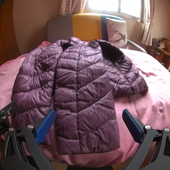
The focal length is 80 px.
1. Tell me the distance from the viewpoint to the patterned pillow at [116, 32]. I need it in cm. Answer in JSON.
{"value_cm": 80.4}
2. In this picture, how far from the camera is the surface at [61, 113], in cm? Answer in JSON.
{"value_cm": 14.4}
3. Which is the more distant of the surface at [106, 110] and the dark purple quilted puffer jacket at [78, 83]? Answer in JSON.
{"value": "dark purple quilted puffer jacket at [78, 83]"}
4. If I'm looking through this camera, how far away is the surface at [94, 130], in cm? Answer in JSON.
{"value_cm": 12.8}
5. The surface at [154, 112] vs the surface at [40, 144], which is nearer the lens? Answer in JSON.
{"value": "surface at [40, 144]"}
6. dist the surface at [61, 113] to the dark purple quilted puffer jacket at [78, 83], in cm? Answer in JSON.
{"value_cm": 7.4}
